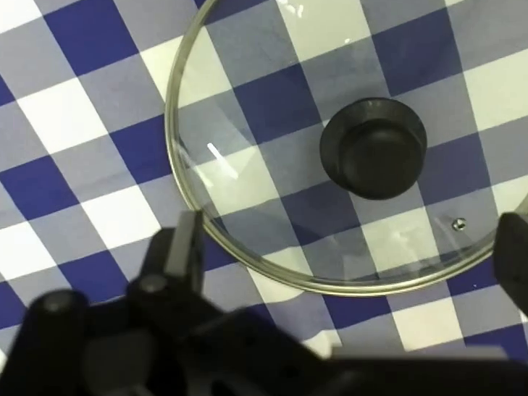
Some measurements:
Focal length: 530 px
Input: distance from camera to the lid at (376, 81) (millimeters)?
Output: I'd estimate 314 mm.
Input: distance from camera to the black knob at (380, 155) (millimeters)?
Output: I'd estimate 274 mm.
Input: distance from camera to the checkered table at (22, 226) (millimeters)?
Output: I'd estimate 379 mm.
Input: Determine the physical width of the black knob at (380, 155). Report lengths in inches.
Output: Somewhere near 2.2 in.
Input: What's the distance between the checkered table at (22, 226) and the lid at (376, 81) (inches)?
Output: Approximately 10.3 in.
